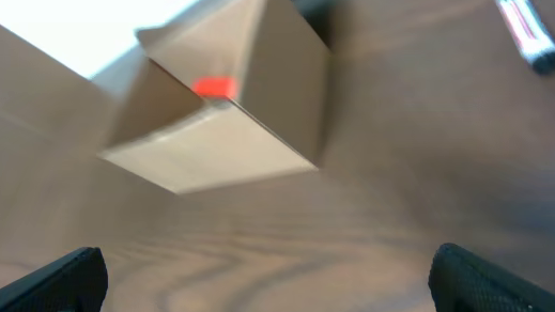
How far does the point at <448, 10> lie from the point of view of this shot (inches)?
10.8

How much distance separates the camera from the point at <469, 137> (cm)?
21.8

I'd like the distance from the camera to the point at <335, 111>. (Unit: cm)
29.9

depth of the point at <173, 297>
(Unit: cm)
32.0

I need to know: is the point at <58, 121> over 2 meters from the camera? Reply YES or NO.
NO

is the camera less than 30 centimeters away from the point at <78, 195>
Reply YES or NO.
NO

